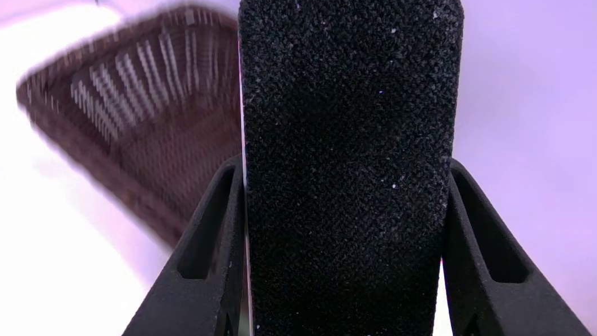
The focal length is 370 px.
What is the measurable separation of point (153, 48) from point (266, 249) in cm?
30.4

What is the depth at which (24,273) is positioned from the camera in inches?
11.19

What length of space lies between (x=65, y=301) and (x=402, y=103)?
0.984 ft

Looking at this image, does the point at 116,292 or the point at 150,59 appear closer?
the point at 116,292

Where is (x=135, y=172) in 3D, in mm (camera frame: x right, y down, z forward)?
(-151, 4, 342)

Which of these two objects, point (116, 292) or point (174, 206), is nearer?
point (116, 292)

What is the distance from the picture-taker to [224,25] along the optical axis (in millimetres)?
359

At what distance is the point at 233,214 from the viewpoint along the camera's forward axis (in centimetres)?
9.5

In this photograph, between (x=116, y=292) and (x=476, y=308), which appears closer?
(x=476, y=308)

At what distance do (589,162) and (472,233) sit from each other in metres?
0.202

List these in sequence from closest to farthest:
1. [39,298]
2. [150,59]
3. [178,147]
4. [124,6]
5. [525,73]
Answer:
[525,73] < [39,298] < [150,59] < [178,147] < [124,6]

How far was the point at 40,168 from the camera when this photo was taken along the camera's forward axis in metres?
0.345

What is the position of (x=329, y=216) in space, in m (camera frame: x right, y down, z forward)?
(0.008, 0.013, 0.096)

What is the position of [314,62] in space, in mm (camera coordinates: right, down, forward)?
(4, -25, 88)

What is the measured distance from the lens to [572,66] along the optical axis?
210 millimetres

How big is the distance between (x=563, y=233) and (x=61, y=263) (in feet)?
1.282

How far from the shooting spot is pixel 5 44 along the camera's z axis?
1.457 ft

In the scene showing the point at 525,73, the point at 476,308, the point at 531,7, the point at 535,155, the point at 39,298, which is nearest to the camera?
the point at 476,308

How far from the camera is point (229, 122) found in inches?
15.91

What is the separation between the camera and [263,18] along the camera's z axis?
8.7cm

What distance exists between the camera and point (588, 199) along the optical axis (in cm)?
24.2

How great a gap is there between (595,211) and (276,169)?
257mm

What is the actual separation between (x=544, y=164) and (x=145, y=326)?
27.1cm
